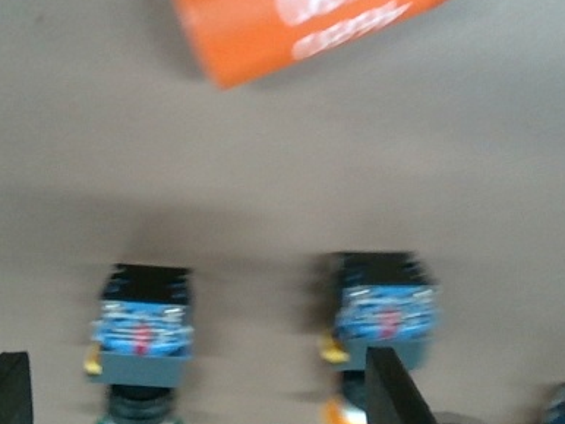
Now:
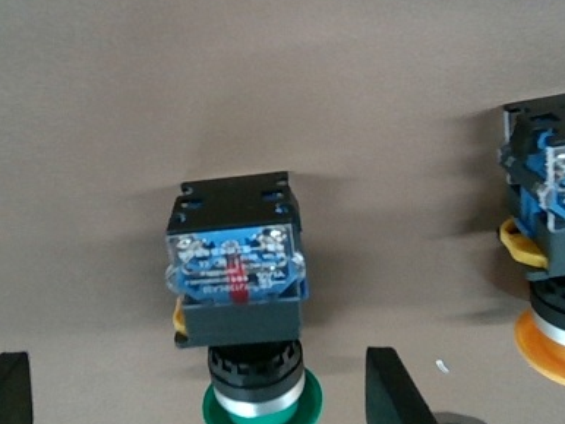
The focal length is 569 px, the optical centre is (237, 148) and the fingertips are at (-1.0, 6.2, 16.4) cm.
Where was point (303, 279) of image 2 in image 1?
[189, 345]
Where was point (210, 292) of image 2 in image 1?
[121, 343]
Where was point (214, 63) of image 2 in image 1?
[154, 190]
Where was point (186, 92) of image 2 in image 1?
[132, 204]
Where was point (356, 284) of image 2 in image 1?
[222, 357]
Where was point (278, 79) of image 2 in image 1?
[195, 208]
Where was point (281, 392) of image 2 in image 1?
out of view
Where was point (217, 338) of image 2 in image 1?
[119, 378]
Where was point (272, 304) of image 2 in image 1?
[164, 359]
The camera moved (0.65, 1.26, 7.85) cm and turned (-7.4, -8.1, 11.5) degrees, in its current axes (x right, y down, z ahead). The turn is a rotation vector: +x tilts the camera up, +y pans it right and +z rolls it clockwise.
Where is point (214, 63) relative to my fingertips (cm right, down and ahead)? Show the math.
Match in image 1: (154, 190)
Lens distortion: small
Corrected for the turn = (154, 190) rotated by (7.4, 8.1, -11.5) degrees = (237, 124)
Shift in y = 124 − 63 = 61 px
Pixels from centre = 124 − 148 = -24 px
Depth = (focal length × move down − pixels from centre × move ahead) / shift = (569 × 1.26 − (-24) × 7.85) / 61 = (716.94 − (-188.4)) / 61 = 905.34 / 61 = 14.8 cm
Right of the camera = (x − centre x) × depth / focal length = (214 − 237) × 14.8 / 569 = -0.6 cm
Down from the camera = (y − centre y) × depth / focal length = (63 − 148) × 14.8 / 569 = -2.2 cm
Offset = (right, down, depth) − fingertips = (-0.6, -2.2, 14.8) − (-1.0, 6.2, 16.4) = (0.4, -8.4, -1.6) cm
Is that point where the fingertips would close? no
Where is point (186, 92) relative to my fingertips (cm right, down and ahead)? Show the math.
Match in image 1: (132, 204)
Lens distortion: small
Corrected for the turn = (132, 204) rotated by (7.4, 8.1, -11.5) degrees = (219, 142)
Shift in y = 142 − 92 = 50 px
Pixels from centre = 142 − 148 = -6 px
Depth = (focal length × move down − pixels from centre × move ahead) / shift = (569 × 1.26 − (-6) × 7.85) / 50 = (716.94 − (-47.1)) / 50 = 764.04 / 50 = 15.3 cm
Right of the camera = (x − centre x) × depth / focal length = (186 − 237) × 15.3 / 569 = -1.4 cm
Down from the camera = (y − centre y) × depth / focal length = (92 − 148) × 15.3 / 569 = -1.5 cm
Offset = (right, down, depth) − fingertips = (-1.4, -1.5, 15.3) − (-1.0, 6.2, 16.4) = (-0.4, -7.7, -1.1) cm
Is that point where the fingertips would close? no
